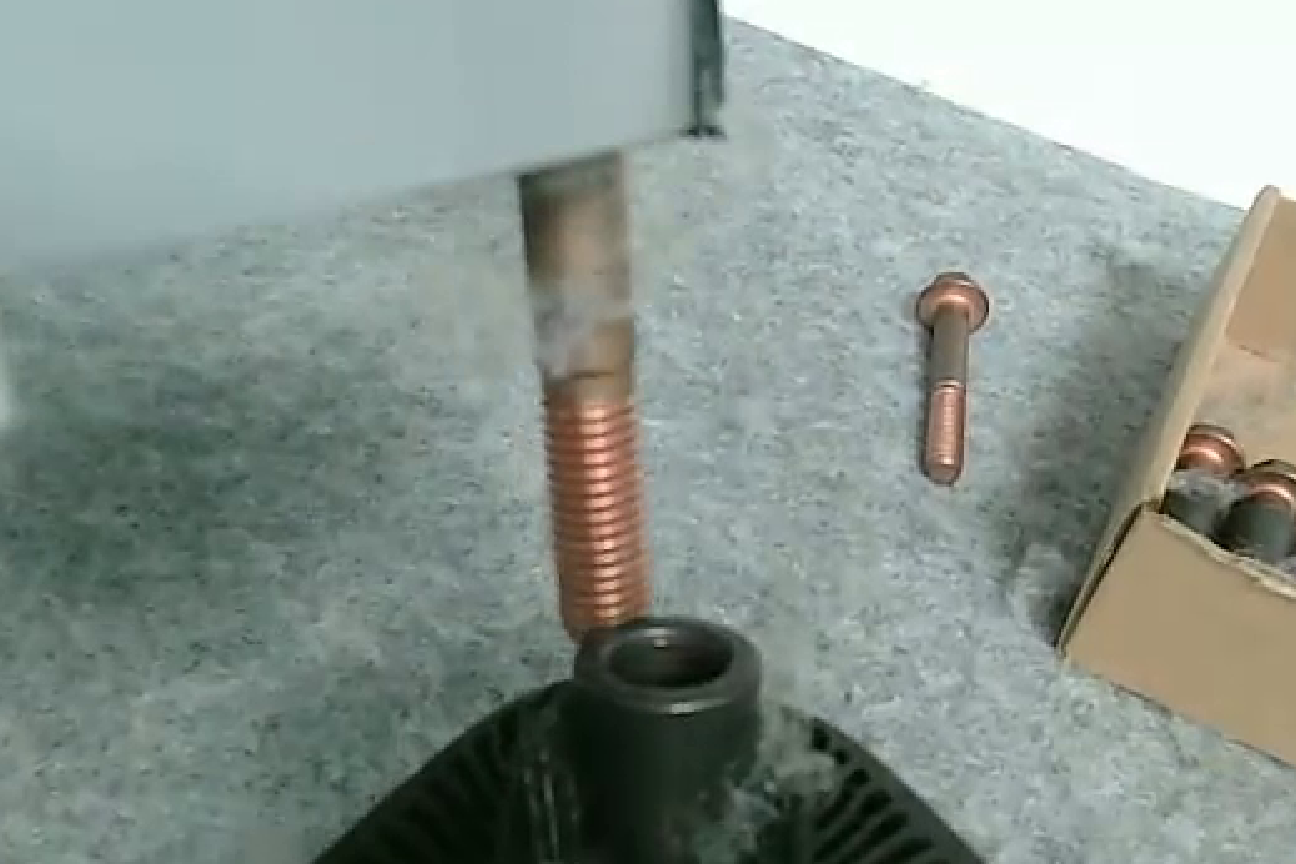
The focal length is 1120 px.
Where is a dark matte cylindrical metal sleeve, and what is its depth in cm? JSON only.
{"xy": [662, 702], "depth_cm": 10.1}
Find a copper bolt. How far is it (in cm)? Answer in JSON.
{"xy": [952, 305], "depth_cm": 32.3}
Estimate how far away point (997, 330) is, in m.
0.338
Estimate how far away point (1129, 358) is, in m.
0.336
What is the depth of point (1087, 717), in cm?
23.8
